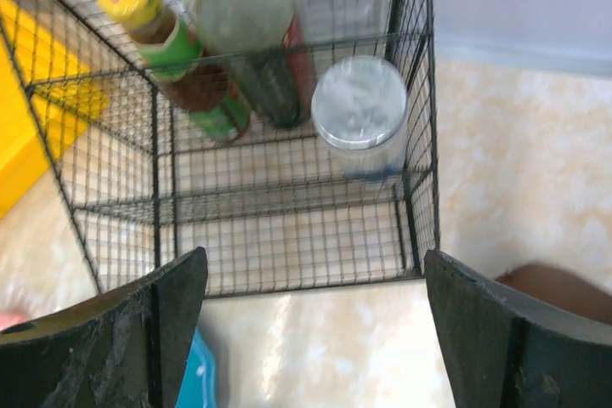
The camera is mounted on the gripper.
Poking the bottle @ (198, 87) so it moves away from the image's vertical centre line: left or right side? Answer: right
If a person described the silver-capped spice jar as being to the left of the bottle @ (198, 87) here, did they get it right? Answer: no
